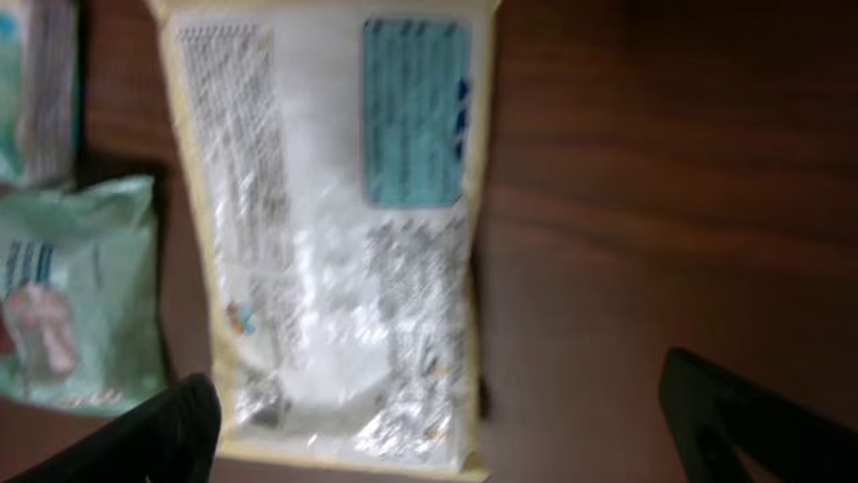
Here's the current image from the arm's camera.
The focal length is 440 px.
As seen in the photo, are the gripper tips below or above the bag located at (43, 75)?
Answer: Below.
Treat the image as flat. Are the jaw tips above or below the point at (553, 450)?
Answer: Above.
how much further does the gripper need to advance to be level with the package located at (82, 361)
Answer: 7.6 cm.
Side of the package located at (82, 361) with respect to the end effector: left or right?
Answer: Left.
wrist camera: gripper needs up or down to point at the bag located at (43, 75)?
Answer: Up.
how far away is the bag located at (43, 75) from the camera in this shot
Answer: 16.3 cm.
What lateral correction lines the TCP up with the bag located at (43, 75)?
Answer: Left by 14.5 cm.
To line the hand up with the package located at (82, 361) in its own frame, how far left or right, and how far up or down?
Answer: Left by 15.0 cm / down by 5.5 cm.
